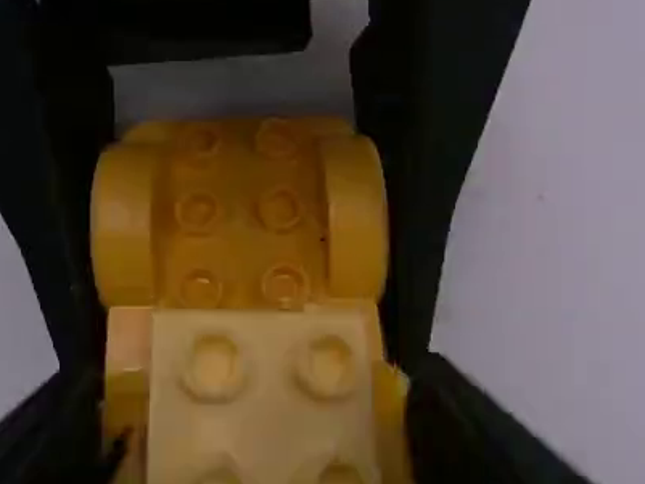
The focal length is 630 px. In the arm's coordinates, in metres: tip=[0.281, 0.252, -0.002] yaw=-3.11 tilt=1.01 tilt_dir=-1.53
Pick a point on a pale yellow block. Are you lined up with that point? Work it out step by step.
Pale yellow block: at (275, 418)
Spot straight below the gripper: (259, 393)
Gap right in the image ≈ 0.003 m
Gap up in the image ≈ -0.004 m
Image right, in the arm's axes = (cos(yaw), sin(yaw)) = (cos(-3.11), sin(-3.11)) = (-1.000, -0.032)
Image up, in the arm's axes = (-sin(yaw), cos(yaw)) = (0.032, -1.000)
Move = gap right × image right + gap up × image up = 0.003 × (-1.000, -0.032) + (-0.004) × (0.032, -1.000) = (-0.003, 0.004) m
Target = tip + move = (0.281, 0.252) + (-0.003, 0.004) = (0.278, 0.256) m
Distance to move = √((-0.003)² + 0.004²) = 0.005 m
Lined up (within 0.02 m)? 0.005 < 0.02, so yes
